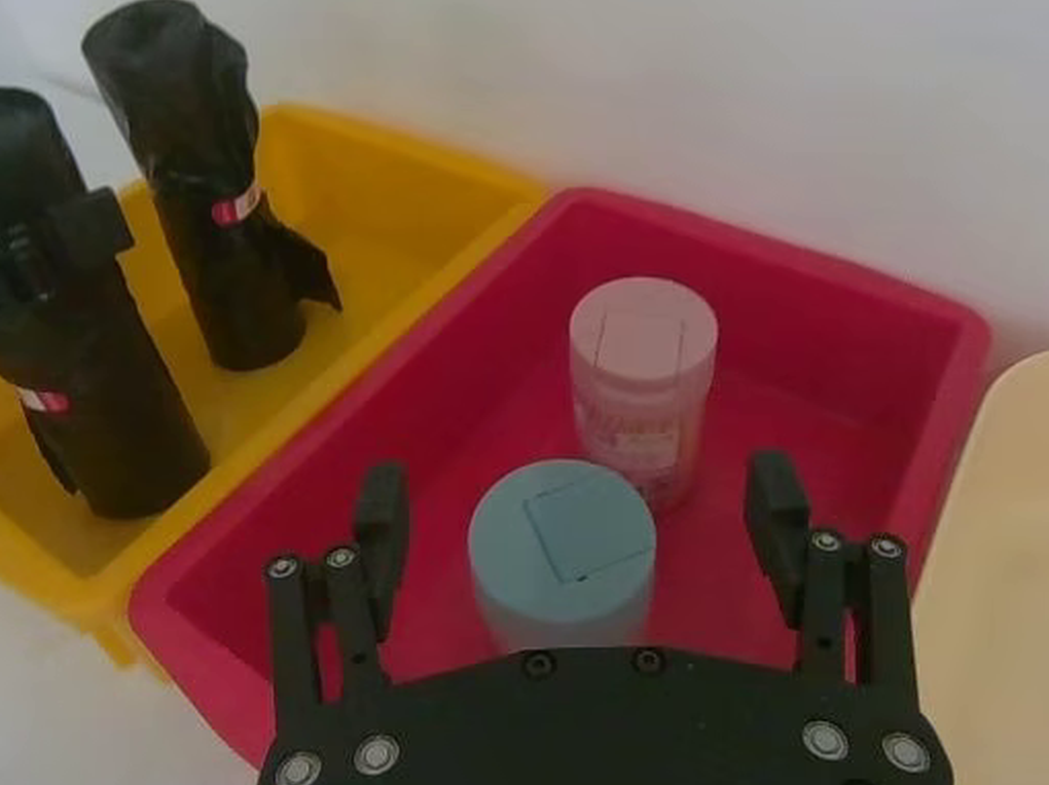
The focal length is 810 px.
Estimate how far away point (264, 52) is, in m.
0.448
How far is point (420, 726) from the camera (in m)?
0.104
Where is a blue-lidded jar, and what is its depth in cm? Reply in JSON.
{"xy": [562, 551], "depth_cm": 20.7}
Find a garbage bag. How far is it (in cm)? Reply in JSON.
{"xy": [79, 366], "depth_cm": 25.9}
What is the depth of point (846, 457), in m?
0.322
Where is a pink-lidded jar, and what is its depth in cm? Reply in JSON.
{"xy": [644, 352], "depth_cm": 26.3}
